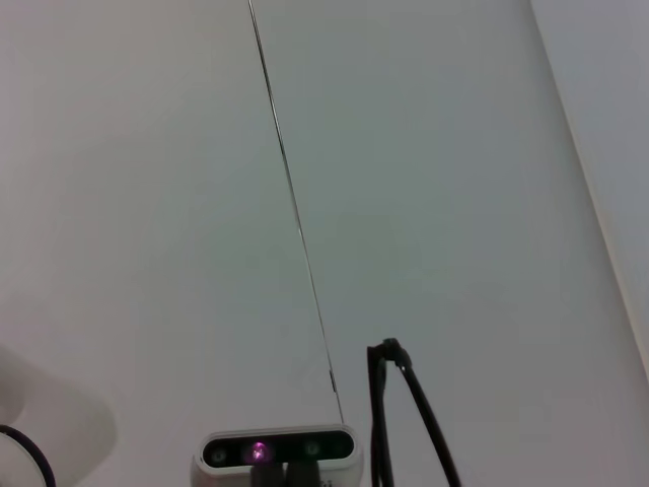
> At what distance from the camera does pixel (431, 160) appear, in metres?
About 0.842 metres from the camera.
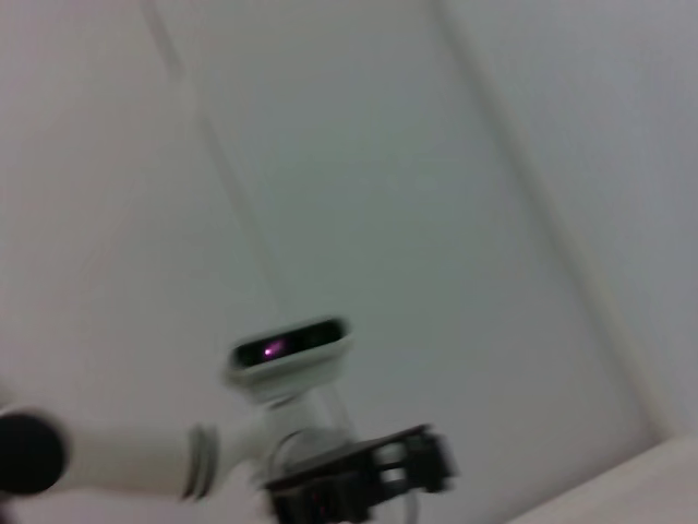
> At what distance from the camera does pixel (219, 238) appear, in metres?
About 0.824 metres from the camera.
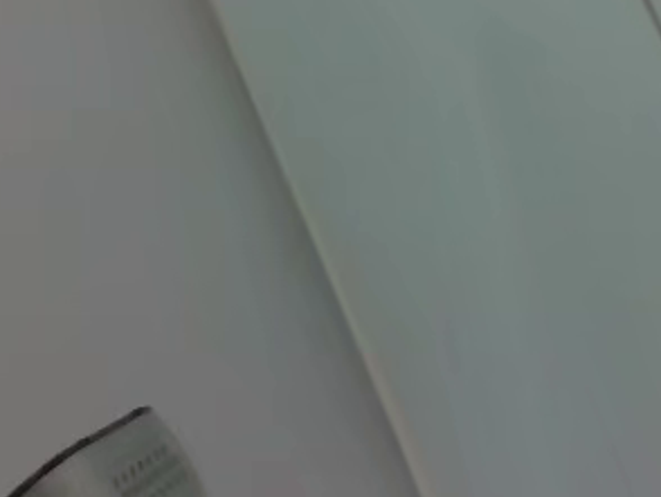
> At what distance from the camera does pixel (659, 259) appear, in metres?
About 0.765 metres from the camera.
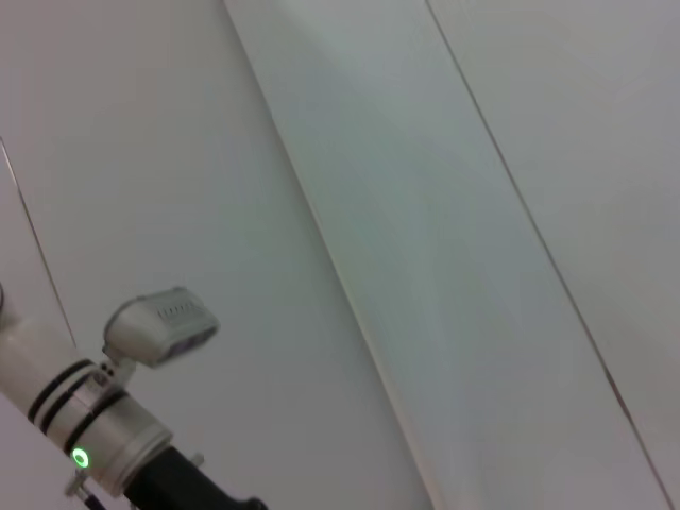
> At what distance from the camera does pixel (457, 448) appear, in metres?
About 0.912 metres from the camera.
